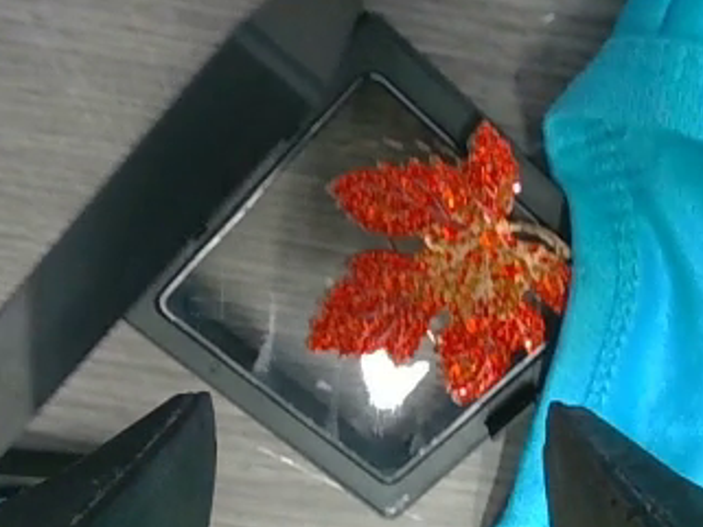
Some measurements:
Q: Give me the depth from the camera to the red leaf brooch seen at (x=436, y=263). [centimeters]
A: ~15.3 centimeters
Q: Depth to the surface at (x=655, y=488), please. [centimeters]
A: ~10.1 centimeters
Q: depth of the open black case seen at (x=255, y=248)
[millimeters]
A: ~169 millimeters
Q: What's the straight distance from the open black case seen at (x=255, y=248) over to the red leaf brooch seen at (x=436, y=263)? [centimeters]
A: ~3.5 centimeters
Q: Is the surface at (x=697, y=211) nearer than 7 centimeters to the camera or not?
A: no
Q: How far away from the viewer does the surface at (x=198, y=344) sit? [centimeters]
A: ~17.4 centimeters
